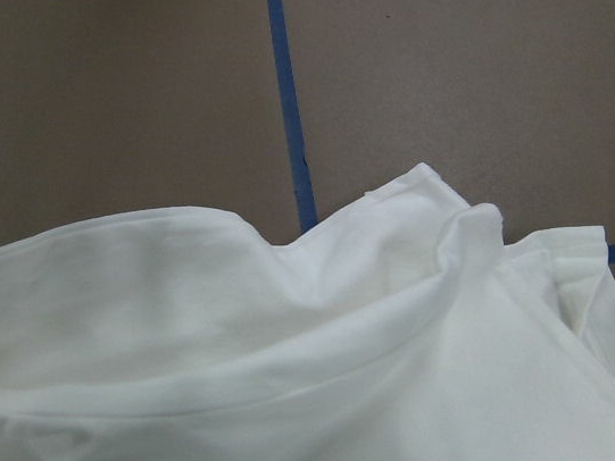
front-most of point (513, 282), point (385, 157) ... Point (513, 282)
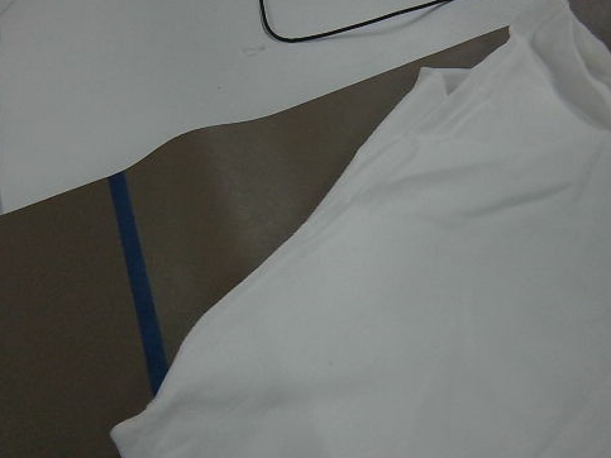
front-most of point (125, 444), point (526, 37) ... Point (125, 444)
